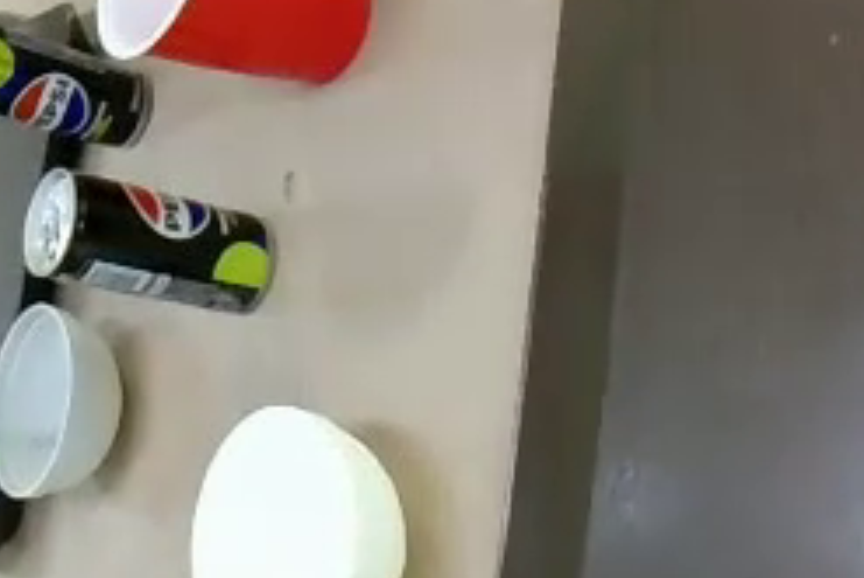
Input: Tell me the distance from the viewpoint to the white bowl at column 54, row 390. Answer in centimeters. Round it.
Output: 72
Input: Tell me the distance from the viewpoint to the dark can at column 117, row 236. Answer in centimeters. Round it.
Output: 57
Input: Before the grasp: does the dark can at column 117, row 236 fit within a 9cm grip aperture?
Output: yes
Input: Along whichever side is longest, how long is the dark can at column 117, row 236 (centimeters)? Round it.
Output: 12
